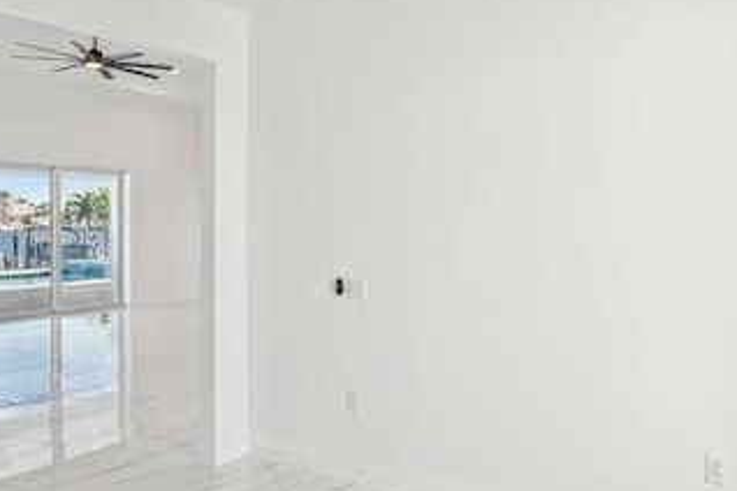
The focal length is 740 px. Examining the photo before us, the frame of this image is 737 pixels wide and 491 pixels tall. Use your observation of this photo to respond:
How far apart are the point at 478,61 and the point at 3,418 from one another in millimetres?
4064

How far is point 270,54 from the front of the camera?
14.0ft

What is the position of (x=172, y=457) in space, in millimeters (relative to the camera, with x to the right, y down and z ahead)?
(-1104, 1212, 4432)

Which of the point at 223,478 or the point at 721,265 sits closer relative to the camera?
the point at 721,265

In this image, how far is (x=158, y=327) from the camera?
29.6 ft

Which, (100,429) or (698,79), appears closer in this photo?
(698,79)

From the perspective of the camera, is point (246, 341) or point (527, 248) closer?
point (527, 248)

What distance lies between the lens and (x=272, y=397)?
4.36m

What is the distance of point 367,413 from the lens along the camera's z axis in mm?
3920

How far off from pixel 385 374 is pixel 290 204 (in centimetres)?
110

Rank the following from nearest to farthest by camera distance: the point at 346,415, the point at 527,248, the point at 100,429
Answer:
the point at 527,248 → the point at 346,415 → the point at 100,429

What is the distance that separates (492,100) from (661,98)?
0.79m

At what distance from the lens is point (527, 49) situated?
3258mm

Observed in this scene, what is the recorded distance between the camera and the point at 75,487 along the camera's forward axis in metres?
3.99

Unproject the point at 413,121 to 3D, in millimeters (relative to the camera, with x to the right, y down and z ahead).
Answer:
(236, -624, 3658)

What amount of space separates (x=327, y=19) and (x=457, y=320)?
177 centimetres

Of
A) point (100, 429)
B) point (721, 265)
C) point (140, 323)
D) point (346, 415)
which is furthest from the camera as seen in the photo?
point (140, 323)

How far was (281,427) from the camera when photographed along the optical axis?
432cm

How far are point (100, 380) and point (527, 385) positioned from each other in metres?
4.23

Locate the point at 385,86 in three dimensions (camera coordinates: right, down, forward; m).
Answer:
(0.10, -0.82, 3.75)

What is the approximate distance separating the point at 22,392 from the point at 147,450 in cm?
199

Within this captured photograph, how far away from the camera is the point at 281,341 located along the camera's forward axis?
14.1 feet

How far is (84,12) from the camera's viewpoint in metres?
3.57
